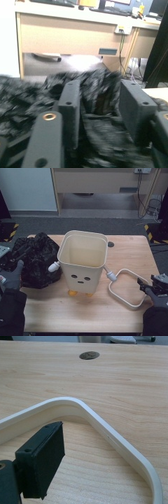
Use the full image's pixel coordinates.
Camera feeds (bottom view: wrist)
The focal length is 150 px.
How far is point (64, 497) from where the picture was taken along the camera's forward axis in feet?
0.48

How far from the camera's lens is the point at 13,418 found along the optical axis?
19.0cm

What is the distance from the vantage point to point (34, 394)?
0.28 meters

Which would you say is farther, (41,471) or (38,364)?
(38,364)

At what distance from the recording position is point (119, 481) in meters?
0.15

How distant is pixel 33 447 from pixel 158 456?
0.446 ft

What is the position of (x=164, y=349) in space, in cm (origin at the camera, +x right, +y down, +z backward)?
(19.3, -17.0, -34.1)

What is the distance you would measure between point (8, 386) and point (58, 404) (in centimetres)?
16.2

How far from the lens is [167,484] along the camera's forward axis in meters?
0.14

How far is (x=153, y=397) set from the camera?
0.23 m

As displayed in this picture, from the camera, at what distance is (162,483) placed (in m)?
0.14

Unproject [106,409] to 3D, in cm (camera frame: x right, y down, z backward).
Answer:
(3.3, -1.5, -22.2)

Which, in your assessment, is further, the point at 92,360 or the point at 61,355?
the point at 61,355

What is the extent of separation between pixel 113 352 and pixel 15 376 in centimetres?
22.9

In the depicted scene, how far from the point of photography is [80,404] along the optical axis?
7.54 inches

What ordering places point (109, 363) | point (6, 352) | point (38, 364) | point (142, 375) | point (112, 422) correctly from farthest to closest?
point (6, 352), point (38, 364), point (109, 363), point (142, 375), point (112, 422)

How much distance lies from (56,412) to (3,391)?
0.467 feet

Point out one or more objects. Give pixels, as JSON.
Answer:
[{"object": "ring", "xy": [73, 404]}]
